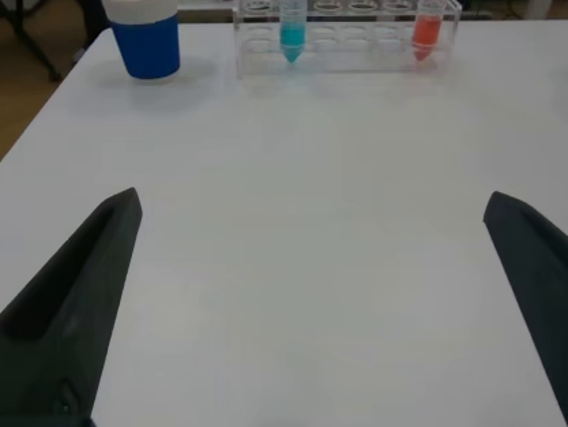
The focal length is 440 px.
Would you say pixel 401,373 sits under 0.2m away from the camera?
no
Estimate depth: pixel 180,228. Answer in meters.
0.318m
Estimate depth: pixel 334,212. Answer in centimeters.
33.1cm
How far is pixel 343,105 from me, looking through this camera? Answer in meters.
0.449m
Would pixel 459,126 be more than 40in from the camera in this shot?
no
